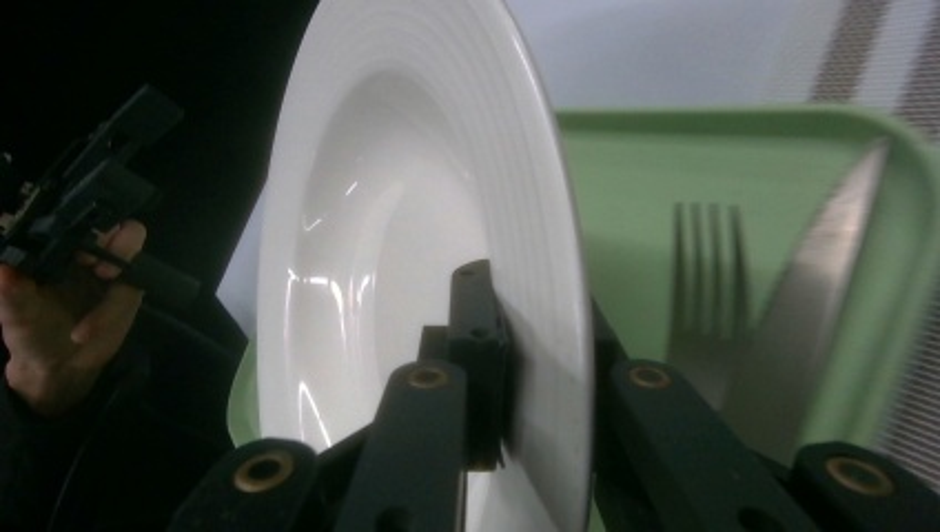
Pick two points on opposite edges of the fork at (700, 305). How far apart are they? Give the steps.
Actual span ≈ 2.3 cm
Edge pixels: (672, 304), (747, 308)
Span in the image = √((747 − 672)² + (308 − 304)²) = 75 px
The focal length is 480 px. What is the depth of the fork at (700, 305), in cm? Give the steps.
Depth = focal length × actual span ÷ span in the image = 480 × 2.3 ÷ 75 = 14.7 cm
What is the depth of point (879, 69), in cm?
14.5
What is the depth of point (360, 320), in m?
0.187
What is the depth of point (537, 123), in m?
0.072
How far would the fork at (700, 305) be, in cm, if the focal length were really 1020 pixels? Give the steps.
Depth = focal length × actual span ÷ span in the image = 1020 × 2.3 ÷ 75 = 31.3 cm
